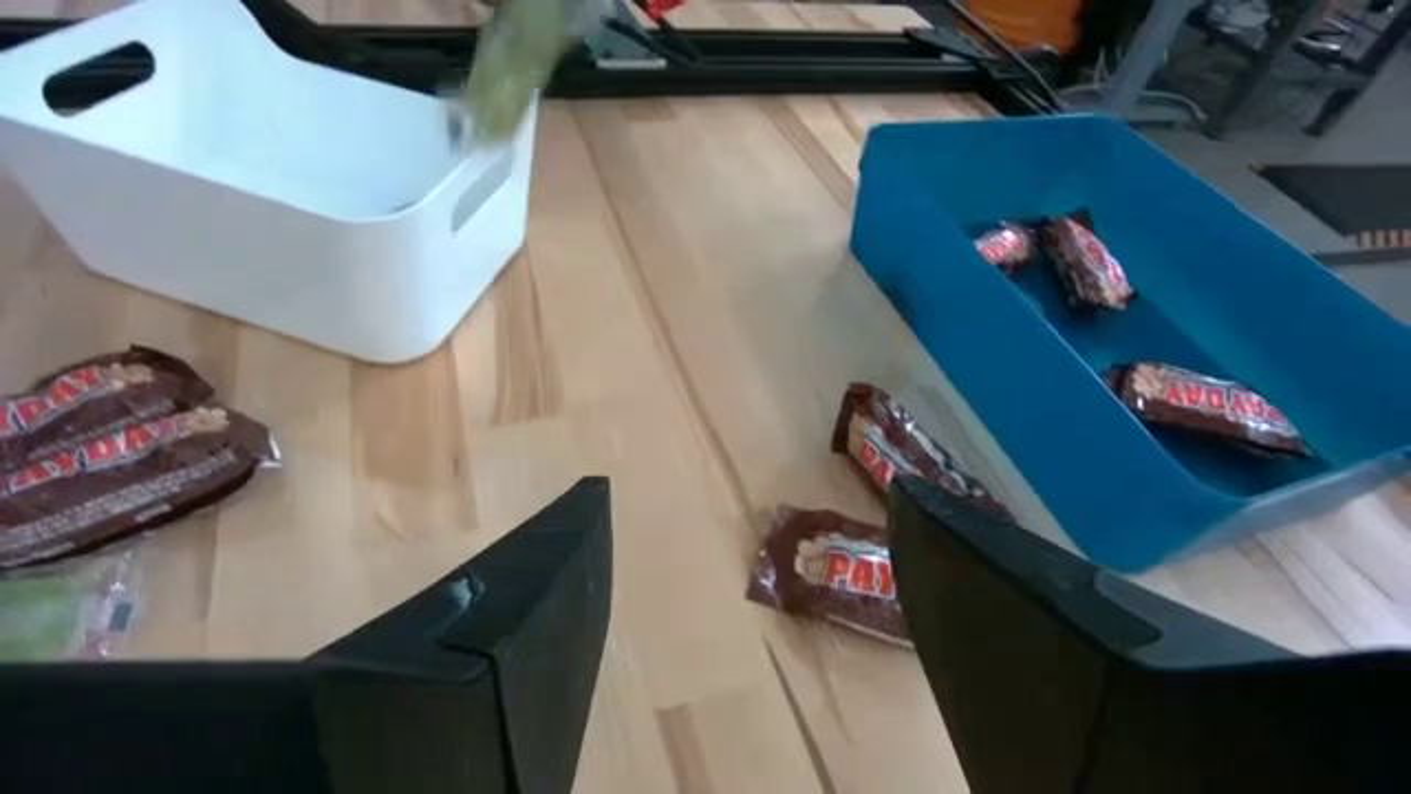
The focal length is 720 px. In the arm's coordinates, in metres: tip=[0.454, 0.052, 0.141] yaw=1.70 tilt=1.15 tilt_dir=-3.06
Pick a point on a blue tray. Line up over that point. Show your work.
Blue tray: at (1246, 316)
Spot straight below the gripper: below the image
Gap right in the image ~ 0.296 m
Gap up in the image ~ 0.241 m
Image right, in the arm's axes = (cos(yaw), sin(yaw)) = (cos(1.70), sin(1.70)) = (-0.129, 0.992)
Image up, in the arm's axes = (-sin(yaw), cos(yaw)) = (-0.992, -0.129)
Move = gap right * image right + gap up * image up = 0.296 * (-0.129, 0.992) + 0.241 * (-0.992, -0.129) = (-0.277, 0.263) m
Goal = tip + move = (0.454, 0.052) + (-0.277, 0.263) = (0.177, 0.315) m
Distance to move = sqrt((-0.277)**2 + 0.263**2) = 0.382 m
Already lined up (within 0.02 m)? 0.382 >= 0.02, so no
